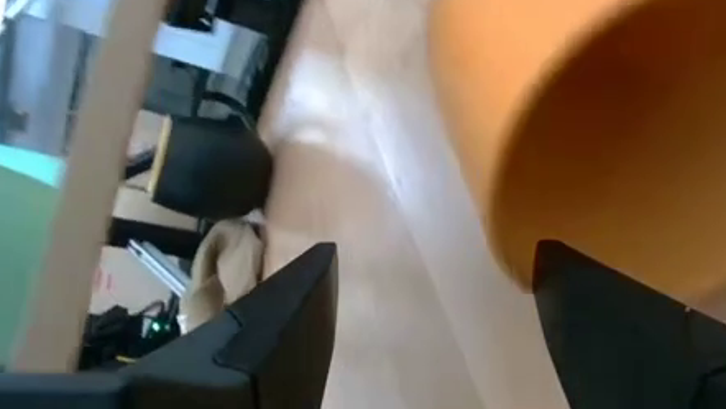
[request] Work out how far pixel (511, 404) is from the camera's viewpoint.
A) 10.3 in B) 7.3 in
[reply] B
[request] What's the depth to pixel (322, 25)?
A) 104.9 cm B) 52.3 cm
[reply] B
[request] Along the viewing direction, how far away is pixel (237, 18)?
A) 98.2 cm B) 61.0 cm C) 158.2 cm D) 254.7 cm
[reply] B
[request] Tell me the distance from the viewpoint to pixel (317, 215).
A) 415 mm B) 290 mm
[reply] A
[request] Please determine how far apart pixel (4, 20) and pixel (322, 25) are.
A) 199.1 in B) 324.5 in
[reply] A
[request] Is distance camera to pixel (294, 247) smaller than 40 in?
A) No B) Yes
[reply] B
